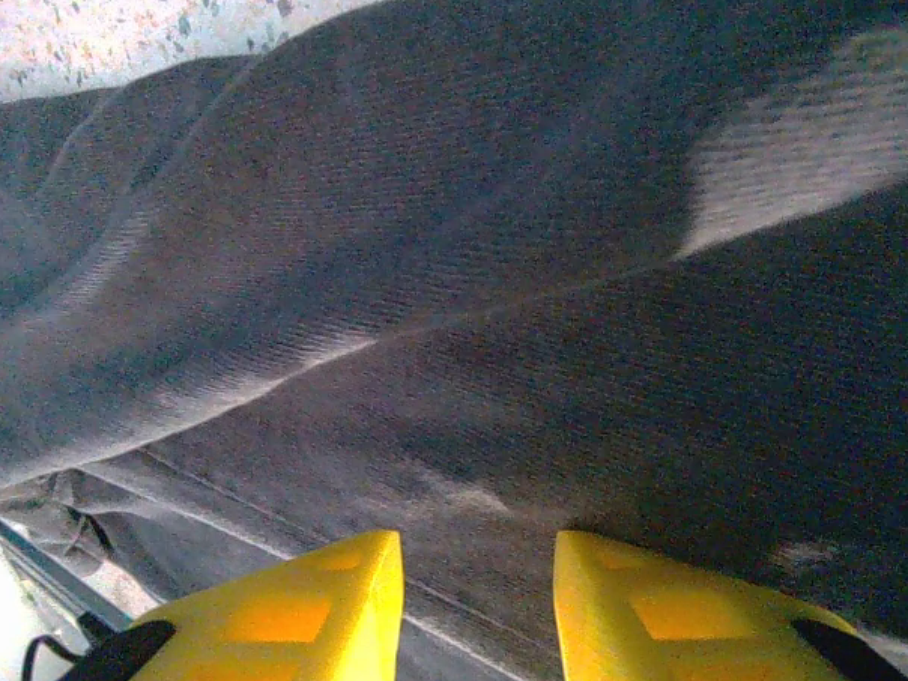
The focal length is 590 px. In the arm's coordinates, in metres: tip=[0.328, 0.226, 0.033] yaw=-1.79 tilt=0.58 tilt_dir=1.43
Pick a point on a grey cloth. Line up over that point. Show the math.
Grey cloth: at (504, 262)
Where the gripper would land: (503, 525)
Error right in the picture ≈ 0.001 m
Error up in the picture ≈ 0.048 m
Picture right, in the arm's axes = (cos(yaw), sin(yaw)) = (cos(-1.79), sin(-1.79)) = (-0.217, -0.976)
Picture up, in the arm's axes = (-sin(yaw), cos(yaw)) = (0.976, -0.217)
Move = error right × picture right + error up × picture up = 0.001 × (-0.217, -0.976) + 0.048 × (0.976, -0.217) = (0.047, -0.011) m
Goal = tip + move = (0.328, 0.226) + (0.047, -0.011) = (0.375, 0.215) m
Length of the move = √(0.047² + (-0.011)²) = 0.048 m
Lined up to begin with (within 0.02 m)? 0.048 ≥ 0.02, so no
